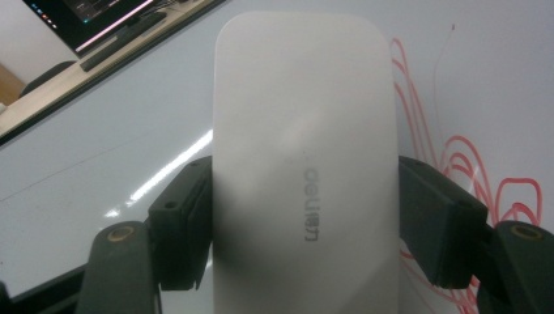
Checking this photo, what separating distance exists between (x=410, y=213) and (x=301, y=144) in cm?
4.0

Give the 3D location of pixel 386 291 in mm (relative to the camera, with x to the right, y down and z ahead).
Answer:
(35, 43, 91)

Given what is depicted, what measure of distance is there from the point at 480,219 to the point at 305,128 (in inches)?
2.07

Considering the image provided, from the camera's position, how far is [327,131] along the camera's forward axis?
92 millimetres

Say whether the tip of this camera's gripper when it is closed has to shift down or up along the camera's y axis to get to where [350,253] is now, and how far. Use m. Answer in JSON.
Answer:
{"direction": "down", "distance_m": 0.023}

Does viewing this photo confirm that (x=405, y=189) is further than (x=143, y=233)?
Yes

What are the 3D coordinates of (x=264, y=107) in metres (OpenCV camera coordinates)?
(-0.004, -0.016, 0.092)

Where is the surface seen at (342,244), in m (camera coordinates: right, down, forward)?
(0.021, 0.028, 0.091)

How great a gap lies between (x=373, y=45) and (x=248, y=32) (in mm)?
42

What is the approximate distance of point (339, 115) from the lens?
0.306ft

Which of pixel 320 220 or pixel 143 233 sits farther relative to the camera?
pixel 320 220

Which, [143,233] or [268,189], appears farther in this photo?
[268,189]

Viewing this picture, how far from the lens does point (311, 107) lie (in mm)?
93

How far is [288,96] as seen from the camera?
3.65 inches

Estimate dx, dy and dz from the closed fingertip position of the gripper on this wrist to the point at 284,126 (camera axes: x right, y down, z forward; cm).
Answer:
(-0.7, -1.7, -2.2)

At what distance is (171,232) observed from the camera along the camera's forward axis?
0.069m

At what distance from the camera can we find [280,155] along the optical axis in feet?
0.299

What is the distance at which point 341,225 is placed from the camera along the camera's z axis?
0.091 metres

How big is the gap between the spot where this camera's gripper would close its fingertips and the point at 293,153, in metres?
0.024

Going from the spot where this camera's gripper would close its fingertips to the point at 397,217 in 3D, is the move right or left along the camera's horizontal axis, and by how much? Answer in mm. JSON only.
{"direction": "right", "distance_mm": 30}

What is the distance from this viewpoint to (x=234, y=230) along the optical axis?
0.090 m

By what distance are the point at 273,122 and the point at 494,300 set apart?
0.234 ft

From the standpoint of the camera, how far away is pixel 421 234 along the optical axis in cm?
8.0
